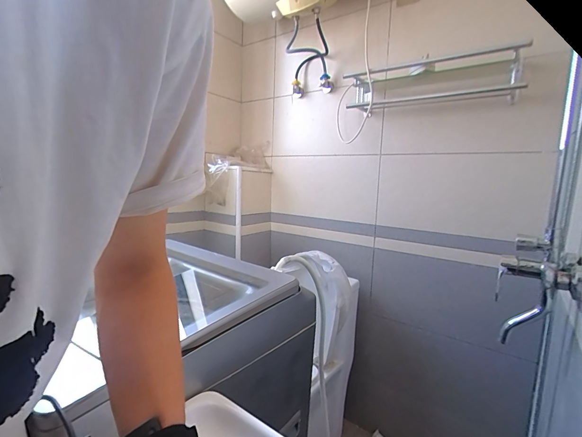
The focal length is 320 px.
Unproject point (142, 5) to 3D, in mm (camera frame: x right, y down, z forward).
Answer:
(-84, -119, 177)

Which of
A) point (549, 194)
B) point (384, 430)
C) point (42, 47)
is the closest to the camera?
point (42, 47)

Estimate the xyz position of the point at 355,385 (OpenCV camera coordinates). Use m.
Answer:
(0.294, 0.753, 1.428)

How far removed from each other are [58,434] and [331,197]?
1.27 meters

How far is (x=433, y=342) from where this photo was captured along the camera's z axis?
1.31 meters

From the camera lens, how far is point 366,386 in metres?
1.41

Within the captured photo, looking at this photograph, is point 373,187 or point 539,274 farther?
point 373,187

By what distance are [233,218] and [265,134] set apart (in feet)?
1.61

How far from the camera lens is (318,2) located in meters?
1.20

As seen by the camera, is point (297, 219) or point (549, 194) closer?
point (549, 194)

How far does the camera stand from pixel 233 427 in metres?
0.42

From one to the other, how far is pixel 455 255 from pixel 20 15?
1.32m

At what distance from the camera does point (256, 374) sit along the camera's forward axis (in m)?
0.70

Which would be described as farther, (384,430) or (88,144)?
(384,430)

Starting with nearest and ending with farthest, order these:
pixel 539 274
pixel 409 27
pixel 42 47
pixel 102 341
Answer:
1. pixel 42 47
2. pixel 102 341
3. pixel 539 274
4. pixel 409 27

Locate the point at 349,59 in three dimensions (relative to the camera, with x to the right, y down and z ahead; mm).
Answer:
(257, -696, 1378)

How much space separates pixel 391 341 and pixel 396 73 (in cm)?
110.9

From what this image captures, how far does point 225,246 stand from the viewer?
58.71 inches

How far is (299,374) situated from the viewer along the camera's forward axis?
736mm

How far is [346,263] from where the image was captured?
4.787 feet

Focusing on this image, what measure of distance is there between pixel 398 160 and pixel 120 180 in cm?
123.8

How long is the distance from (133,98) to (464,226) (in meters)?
1.23

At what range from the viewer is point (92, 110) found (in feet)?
0.60
